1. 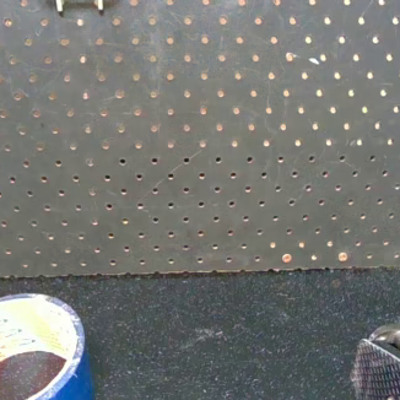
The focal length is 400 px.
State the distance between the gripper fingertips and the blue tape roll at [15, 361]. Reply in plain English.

The separation between the fingertips and the blue tape roll at [15, 361] measures 8.8 inches.

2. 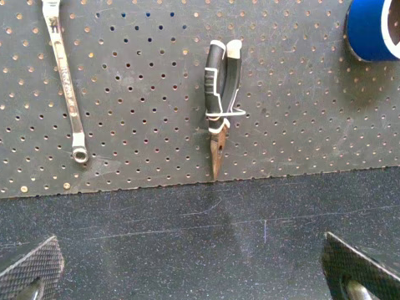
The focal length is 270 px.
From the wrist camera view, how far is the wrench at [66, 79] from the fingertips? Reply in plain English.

The gap between the jaw tips and the wrench at [66, 79] is about 10.1 inches.

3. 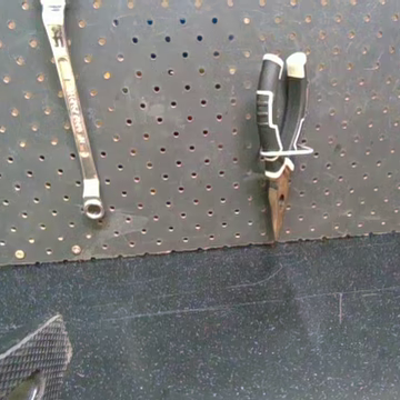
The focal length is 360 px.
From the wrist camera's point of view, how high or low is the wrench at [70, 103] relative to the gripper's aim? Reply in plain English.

The gripper's vertical error to the wrench at [70, 103], expressed in its own frame, is 0.6 inches up.

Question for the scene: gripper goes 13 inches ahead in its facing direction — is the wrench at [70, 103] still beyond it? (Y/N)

N

